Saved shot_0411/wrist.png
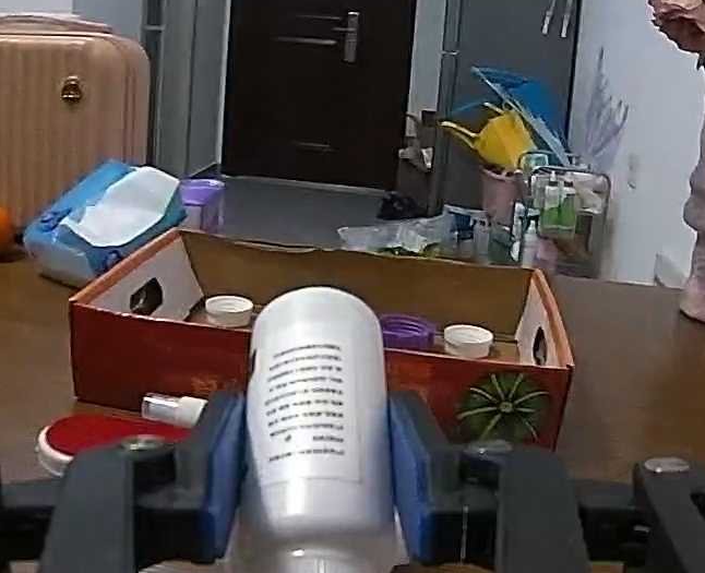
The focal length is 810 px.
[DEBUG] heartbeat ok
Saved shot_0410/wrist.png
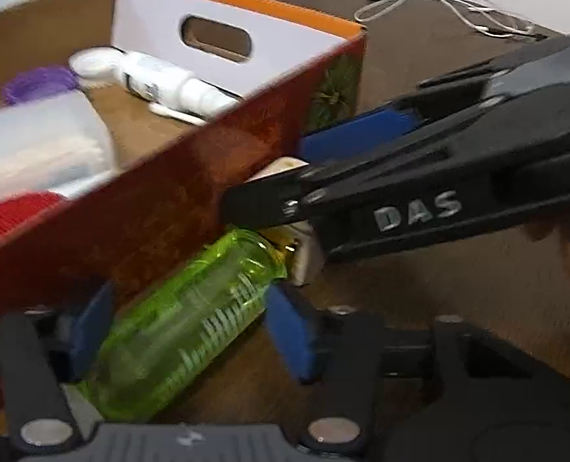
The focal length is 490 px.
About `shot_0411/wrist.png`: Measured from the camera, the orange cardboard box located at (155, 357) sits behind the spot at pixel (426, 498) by 42 centimeters.
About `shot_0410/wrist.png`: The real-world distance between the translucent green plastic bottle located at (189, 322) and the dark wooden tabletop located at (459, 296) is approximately 12 centimeters.
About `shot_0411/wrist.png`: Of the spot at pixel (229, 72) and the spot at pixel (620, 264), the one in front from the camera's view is the spot at pixel (620, 264).
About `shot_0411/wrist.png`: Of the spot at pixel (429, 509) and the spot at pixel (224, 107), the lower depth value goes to the spot at pixel (429, 509).
